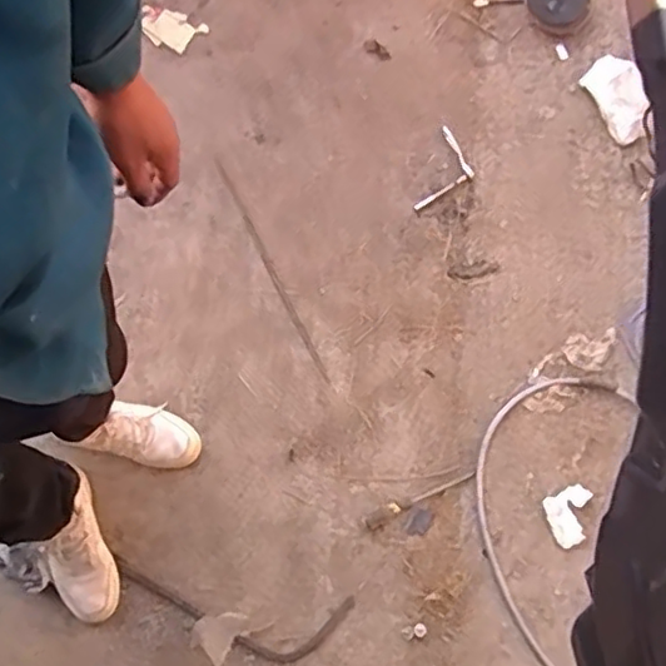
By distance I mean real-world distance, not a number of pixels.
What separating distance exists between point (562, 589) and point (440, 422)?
394 mm

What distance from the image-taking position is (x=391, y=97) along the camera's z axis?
1.74 metres

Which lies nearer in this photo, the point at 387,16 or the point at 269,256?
the point at 269,256

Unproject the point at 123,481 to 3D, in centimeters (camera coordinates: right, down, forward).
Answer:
(-40.0, 28.4, 138.6)

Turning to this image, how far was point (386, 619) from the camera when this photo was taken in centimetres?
136.3

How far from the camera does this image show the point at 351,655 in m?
1.33

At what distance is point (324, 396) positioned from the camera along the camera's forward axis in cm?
150.6

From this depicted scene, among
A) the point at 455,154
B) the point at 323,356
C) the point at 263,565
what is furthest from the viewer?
the point at 455,154

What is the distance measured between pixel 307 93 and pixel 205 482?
0.92 m

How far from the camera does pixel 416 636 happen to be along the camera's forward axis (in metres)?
1.35

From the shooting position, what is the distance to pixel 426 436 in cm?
148.8

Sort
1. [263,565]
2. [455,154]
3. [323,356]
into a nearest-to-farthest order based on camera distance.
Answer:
[263,565], [323,356], [455,154]

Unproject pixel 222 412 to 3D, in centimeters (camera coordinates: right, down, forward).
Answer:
(-22.4, 16.2, 147.9)

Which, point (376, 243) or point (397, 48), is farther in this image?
point (397, 48)

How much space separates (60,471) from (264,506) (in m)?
0.40

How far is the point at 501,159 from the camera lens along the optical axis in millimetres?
1717

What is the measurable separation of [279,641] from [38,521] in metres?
0.49

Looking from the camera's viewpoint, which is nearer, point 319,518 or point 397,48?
point 319,518

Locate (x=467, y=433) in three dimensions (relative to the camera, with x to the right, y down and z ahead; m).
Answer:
(0.273, 0.205, 1.480)

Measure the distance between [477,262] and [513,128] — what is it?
1.183 feet

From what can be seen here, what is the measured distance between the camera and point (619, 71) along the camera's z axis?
5.600ft

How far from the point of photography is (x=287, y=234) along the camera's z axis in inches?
63.14

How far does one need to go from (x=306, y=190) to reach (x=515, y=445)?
0.71 metres
